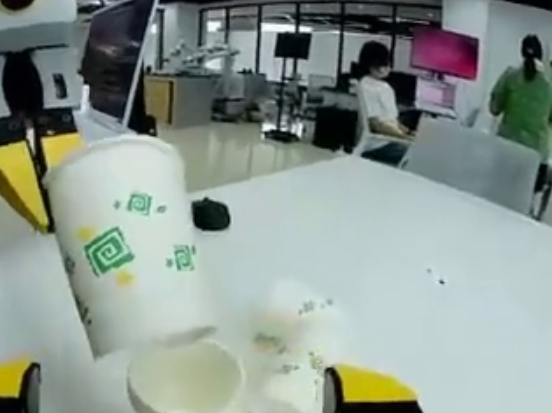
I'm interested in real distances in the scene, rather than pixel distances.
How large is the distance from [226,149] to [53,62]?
379.5 cm

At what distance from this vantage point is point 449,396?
328 mm

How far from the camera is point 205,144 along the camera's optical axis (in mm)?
4086

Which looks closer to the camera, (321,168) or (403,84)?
(321,168)

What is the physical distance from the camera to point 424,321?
44.9cm

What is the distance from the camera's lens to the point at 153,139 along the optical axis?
145mm

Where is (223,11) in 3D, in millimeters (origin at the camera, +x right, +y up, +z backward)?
(-698, 3135, -5311)

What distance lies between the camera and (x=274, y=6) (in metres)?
5.371

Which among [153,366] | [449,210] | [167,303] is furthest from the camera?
[449,210]

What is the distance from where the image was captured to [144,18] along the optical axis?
19.35 inches

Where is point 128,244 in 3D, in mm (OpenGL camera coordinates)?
(-53, -14, -126)

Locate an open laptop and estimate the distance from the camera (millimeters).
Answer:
(116, 56), 553 millimeters

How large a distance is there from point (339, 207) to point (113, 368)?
58.2 centimetres

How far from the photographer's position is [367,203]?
83.0 cm

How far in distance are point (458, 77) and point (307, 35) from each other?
2.123 m

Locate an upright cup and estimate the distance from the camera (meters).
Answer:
[186,398], 0.195 meters

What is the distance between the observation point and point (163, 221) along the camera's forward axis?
0.136 m

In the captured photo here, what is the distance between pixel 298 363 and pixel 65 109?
252 mm

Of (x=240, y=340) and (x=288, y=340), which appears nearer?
(x=288, y=340)
